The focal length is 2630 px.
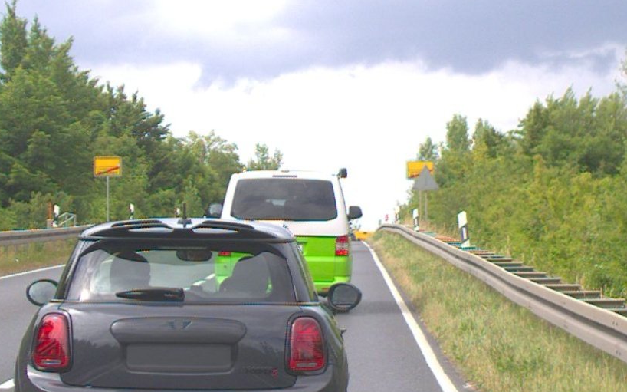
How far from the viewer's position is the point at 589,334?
828 inches

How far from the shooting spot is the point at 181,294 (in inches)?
502

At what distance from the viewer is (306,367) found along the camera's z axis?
12.6m

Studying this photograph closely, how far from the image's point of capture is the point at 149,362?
1270 centimetres

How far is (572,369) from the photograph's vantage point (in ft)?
69.6

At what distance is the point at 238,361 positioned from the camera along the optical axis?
1272 cm

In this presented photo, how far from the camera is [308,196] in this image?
116 feet

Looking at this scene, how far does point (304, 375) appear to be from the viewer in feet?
40.4

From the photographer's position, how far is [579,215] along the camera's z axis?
175 ft
